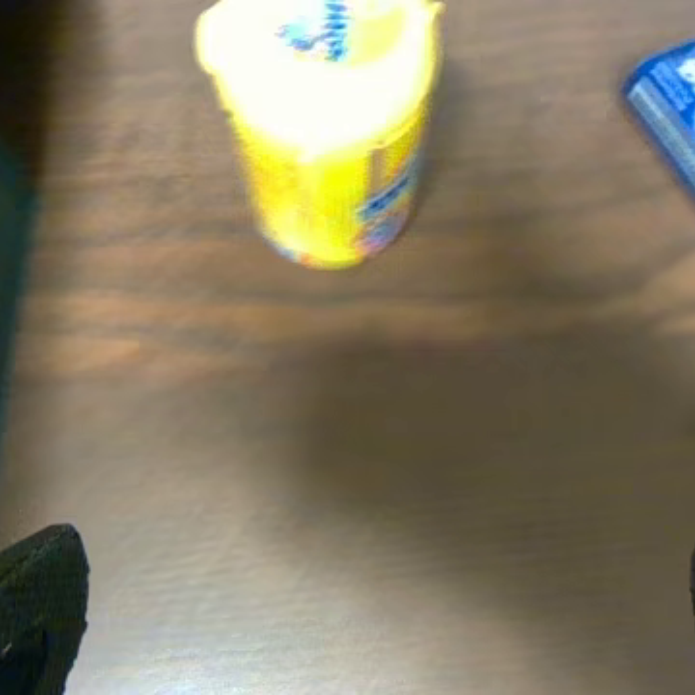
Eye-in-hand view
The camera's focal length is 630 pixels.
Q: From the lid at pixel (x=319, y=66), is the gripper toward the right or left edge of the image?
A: right
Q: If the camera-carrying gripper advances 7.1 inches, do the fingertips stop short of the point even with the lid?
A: no
